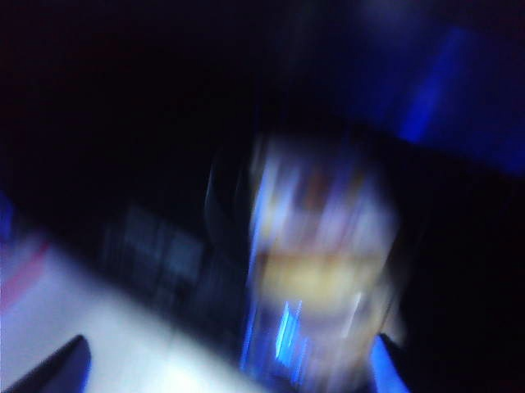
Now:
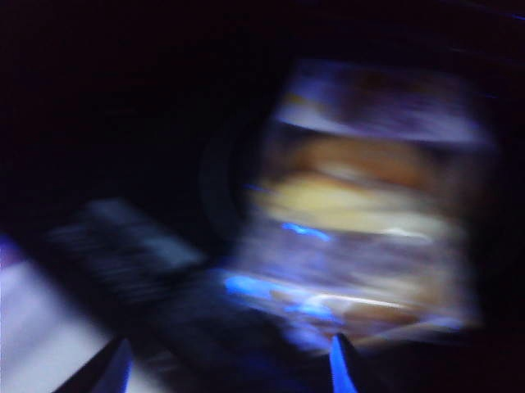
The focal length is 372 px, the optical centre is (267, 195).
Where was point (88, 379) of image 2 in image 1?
on the gripper
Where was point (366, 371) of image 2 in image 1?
on the gripper
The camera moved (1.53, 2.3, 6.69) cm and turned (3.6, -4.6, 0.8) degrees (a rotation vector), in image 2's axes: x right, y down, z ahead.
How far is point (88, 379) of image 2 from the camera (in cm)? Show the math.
Match in image 1: it moves with the camera, so can't triangulate
Estimated depth ~ 7.8 cm
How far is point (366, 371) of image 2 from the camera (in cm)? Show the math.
Match in image 1: it moves with the camera, so can't triangulate
Estimated depth ~ 8.4 cm
